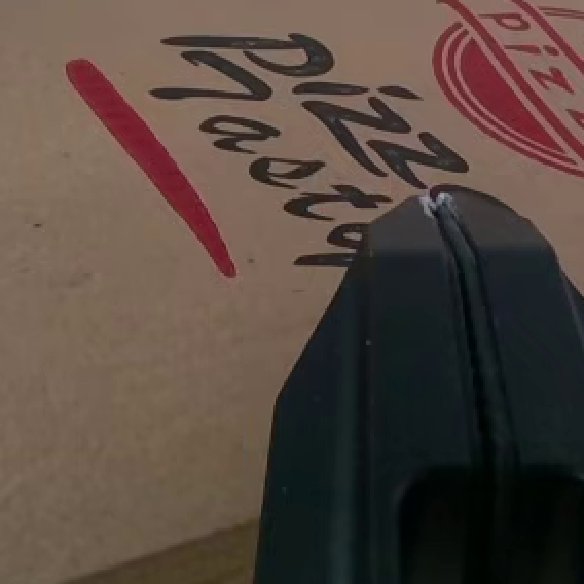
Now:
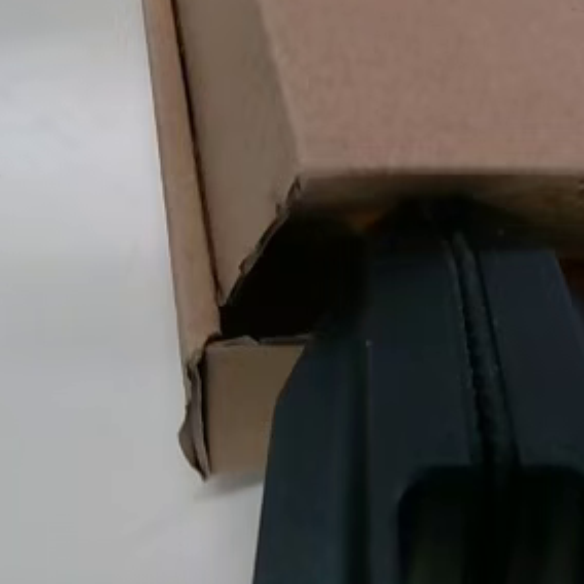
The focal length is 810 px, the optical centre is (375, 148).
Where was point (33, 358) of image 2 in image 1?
out of view
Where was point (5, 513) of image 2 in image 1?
out of view
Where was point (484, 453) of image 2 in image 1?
on the gripper
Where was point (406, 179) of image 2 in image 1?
out of view
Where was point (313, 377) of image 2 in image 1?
on the gripper
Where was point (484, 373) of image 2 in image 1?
on the gripper
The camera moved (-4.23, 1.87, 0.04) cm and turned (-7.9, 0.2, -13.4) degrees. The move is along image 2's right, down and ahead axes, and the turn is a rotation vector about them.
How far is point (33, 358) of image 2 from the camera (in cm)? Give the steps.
Match in image 1: out of view, so can't triangulate
Estimated depth: about 12.9 cm
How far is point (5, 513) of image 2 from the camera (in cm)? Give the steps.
Match in image 1: out of view, so can't triangulate
Estimated depth: about 11.4 cm
